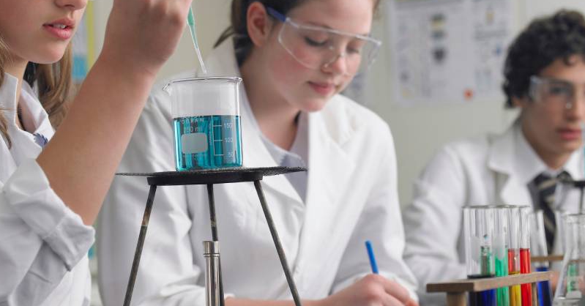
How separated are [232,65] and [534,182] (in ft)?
4.92

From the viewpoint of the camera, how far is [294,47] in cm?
204

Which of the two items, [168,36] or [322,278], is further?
[322,278]

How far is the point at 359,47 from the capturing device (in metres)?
2.07

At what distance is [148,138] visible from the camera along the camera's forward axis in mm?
1927

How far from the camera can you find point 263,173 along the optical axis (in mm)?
1036

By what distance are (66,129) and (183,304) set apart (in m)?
0.73

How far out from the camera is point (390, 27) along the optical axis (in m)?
4.22

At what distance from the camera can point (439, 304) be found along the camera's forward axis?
250 cm

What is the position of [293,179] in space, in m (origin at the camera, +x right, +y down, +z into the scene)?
(0.00, 0.06, 2.16)

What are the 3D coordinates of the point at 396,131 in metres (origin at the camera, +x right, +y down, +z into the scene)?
(0.48, -0.10, 4.22)

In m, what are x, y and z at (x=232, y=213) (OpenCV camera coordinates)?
(-0.13, 0.13, 1.92)

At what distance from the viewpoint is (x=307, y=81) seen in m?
2.05

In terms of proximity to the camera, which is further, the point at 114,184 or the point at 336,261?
the point at 336,261

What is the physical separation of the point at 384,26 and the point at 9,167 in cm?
308

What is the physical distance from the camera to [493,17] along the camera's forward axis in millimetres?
4060

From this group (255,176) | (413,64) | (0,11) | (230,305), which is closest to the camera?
(255,176)

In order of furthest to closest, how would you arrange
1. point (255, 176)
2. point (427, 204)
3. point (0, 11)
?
point (427, 204) → point (0, 11) → point (255, 176)

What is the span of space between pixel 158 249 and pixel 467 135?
2552 millimetres

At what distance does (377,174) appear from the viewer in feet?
7.73

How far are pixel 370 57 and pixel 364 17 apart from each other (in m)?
0.13

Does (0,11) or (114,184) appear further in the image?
(114,184)

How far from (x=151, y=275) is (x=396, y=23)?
2.72 m
